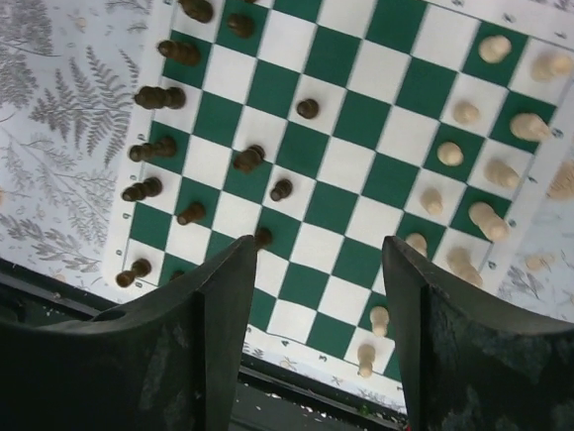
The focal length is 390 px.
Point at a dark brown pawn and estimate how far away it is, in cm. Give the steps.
Pixel: (142, 268)
Endpoints: (117, 282), (148, 263)
Apparent size = sqrt((148 - 117)^2 + (282 - 263)^2) = 36 px
Physical size ≈ 3.1 cm
Depth = focal length * physical size / apparent size = 390 * 3.1 / 36 = 33.6 cm
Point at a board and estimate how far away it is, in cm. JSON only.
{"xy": [372, 37], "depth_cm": 28.4}
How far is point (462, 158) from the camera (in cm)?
28.5
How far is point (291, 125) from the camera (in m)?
0.31
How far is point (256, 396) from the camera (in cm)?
37.3
